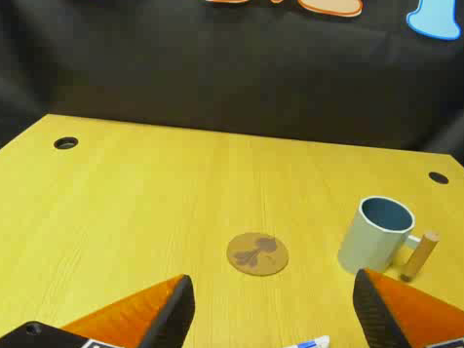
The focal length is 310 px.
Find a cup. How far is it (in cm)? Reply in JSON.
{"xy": [375, 235], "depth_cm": 33.4}
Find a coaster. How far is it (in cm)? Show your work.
Location: (257, 253)
Edge pixels: (226, 254), (289, 254)
Span in the image = 289 − 226 = 63 px
True span ≈ 8.3 cm
Distance from the camera = focal length × true span ÷ span in the image = 310 × 8.3 ÷ 63 = 40.8 cm
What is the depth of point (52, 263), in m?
0.281
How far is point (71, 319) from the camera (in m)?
0.226
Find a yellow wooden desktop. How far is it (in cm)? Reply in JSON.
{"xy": [91, 218], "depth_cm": 37.0}
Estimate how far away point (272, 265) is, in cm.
37.3
